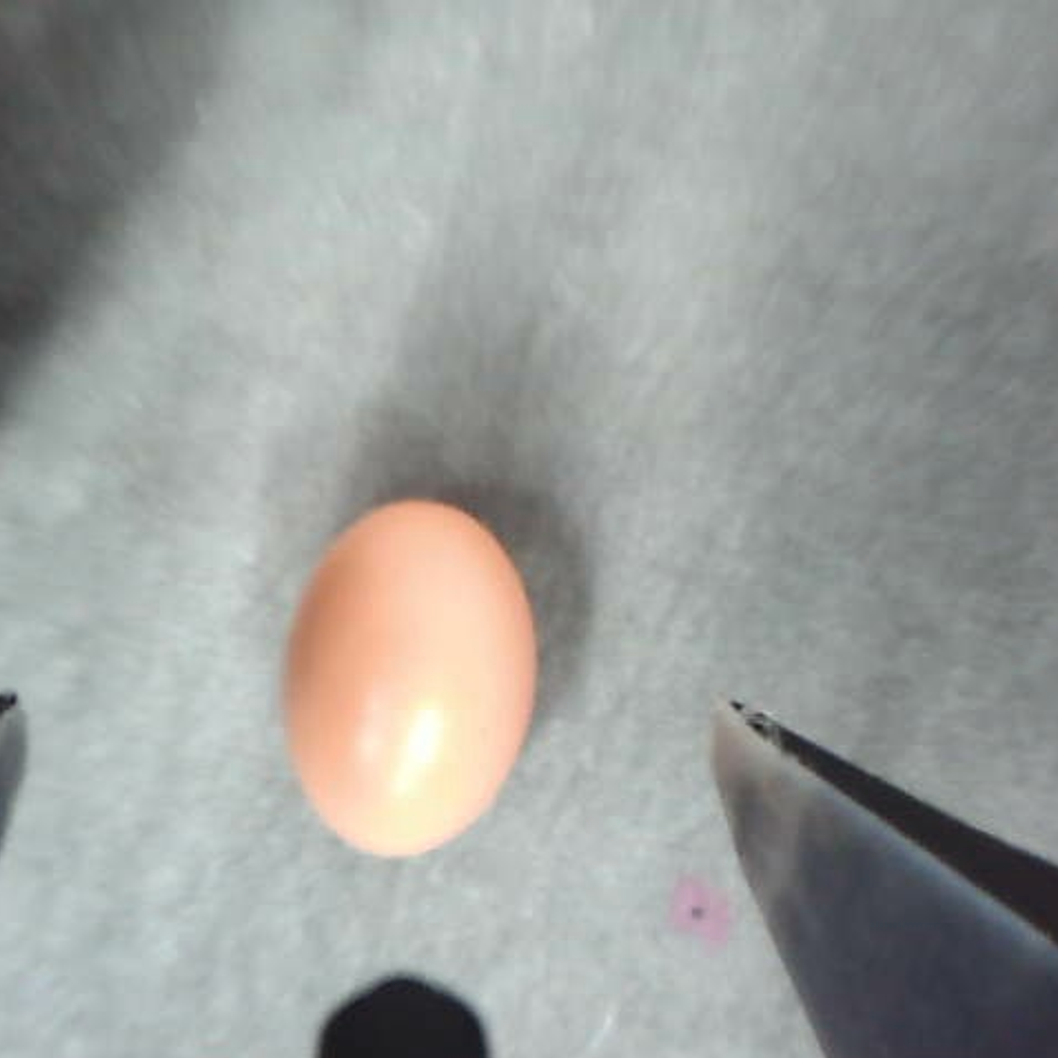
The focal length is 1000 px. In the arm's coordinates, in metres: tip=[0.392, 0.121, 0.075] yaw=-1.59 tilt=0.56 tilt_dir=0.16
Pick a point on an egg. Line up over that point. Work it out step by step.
Egg: at (409, 666)
Where the gripper would land: (404, 721)
Gap right in the image ≈ 0.001 m
Gap up in the image ≈ 0.009 m
Image right, in the arm's axes = (cos(yaw), sin(yaw)) = (cos(-1.59), sin(-1.59)) = (-0.019, -1.000)
Image up, in the arm's axes = (-sin(yaw), cos(yaw)) = (1.000, -0.019)
Move = gap right × image right + gap up × image up = 0.001 × (-0.019, -1.000) + 0.009 × (1.000, -0.019) = (0.009, -0.001) m
Goal = tip + move = (0.392, 0.121) + (0.009, -0.001) = (0.401, 0.120) m
Distance to move = √(0.009² + (-0.001)²) = 0.009 m
Lined up to begin with (within 0.02 m)? 0.009 < 0.02, so yes
